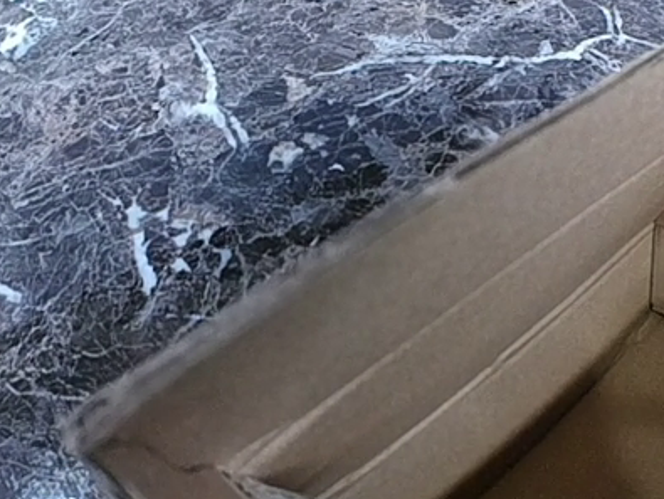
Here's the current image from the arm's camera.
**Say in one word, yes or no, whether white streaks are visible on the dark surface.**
Yes

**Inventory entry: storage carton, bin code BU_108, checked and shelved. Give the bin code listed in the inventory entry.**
The bin code listed is BU_108.

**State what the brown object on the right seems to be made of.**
Cardboard

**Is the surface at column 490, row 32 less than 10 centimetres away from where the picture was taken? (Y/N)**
N

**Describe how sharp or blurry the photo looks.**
The photo is somewhat soft and grainy, with blur along the nearest edges.

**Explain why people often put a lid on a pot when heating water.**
A lid keeps heat and steam in, so the water boils faster.

